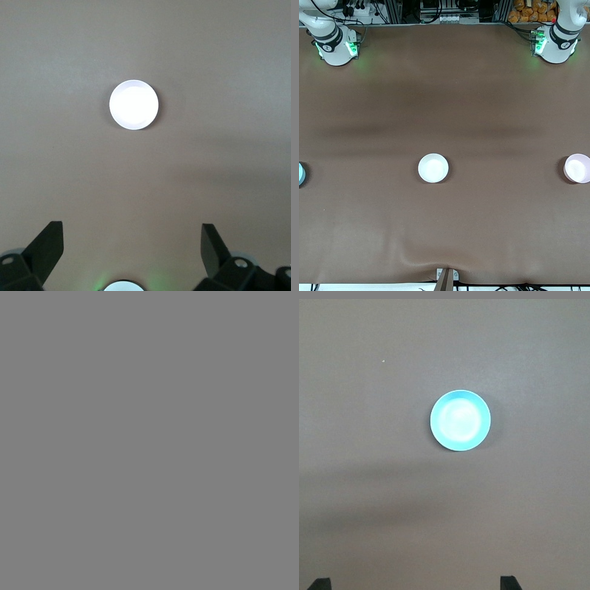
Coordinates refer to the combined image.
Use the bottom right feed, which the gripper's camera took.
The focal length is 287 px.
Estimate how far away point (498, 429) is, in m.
0.608
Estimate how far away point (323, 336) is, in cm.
58.3
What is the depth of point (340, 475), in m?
0.643
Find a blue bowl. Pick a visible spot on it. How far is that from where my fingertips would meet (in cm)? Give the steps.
Where the fingertips would meet: at (416, 581), depth ≈ 16.4 cm
Blue bowl: at (460, 419), depth ≈ 60.6 cm
Ahead = object depth - fingertip depth = 60.6 - 16.4 = 44.2 cm
Right of the fingertips ≈ 6.5 cm
Down from the fingertips ≈ -18.2 cm
Total distance = sqrt(ahead^2 + right^2 + down^2) = sqrt(44.2^2 + 6.5^2 + (-18.2)^2) = 48.2 cm
